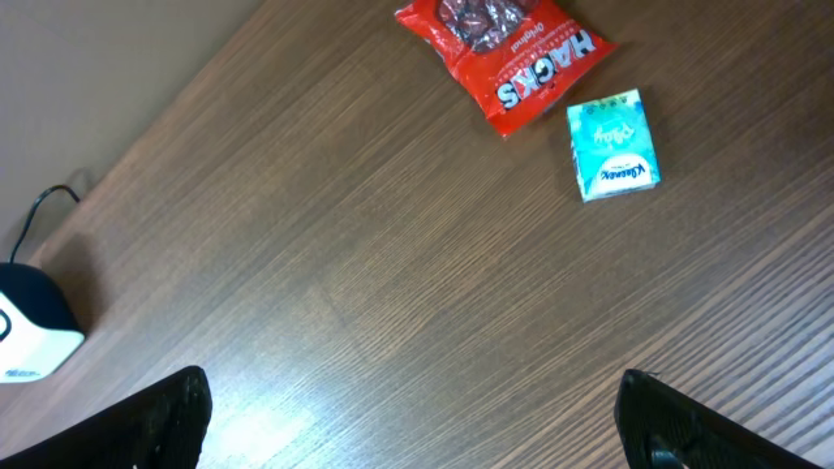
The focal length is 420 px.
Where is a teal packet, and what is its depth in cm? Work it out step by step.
Position in the image: (615, 158)
Edges: (599, 100), (622, 192)
Apparent size = √((622 − 599)² + (192 − 100)²) = 95 px
True size ≈ 7.3 cm
Depth = focal length × true size / apparent size = 420 × 7.3 / 95 = 32.3 cm
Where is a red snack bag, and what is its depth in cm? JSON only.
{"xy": [516, 50], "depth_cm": 34.7}
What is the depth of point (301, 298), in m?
0.408
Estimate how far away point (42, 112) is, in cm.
42.4
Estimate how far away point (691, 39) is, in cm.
33.6
